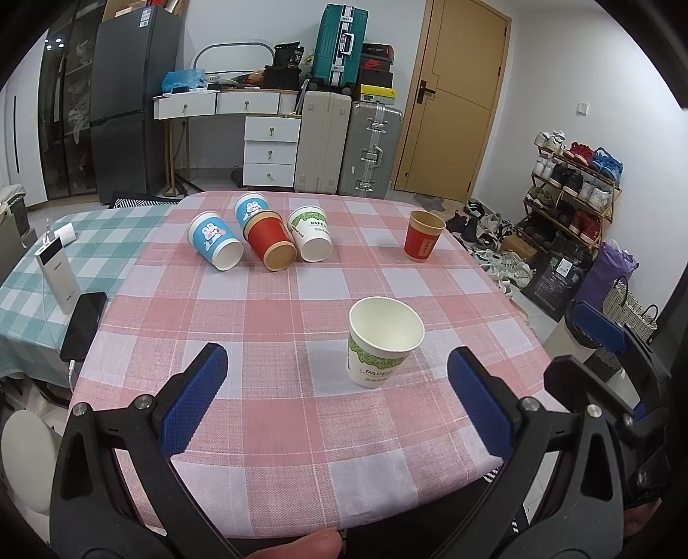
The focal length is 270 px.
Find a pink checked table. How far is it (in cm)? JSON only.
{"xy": [275, 310], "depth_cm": 36.6}
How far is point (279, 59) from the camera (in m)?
1.263
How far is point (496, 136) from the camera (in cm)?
209.8
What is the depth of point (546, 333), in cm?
106.4
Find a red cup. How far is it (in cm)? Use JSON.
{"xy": [424, 235], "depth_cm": 48.0}
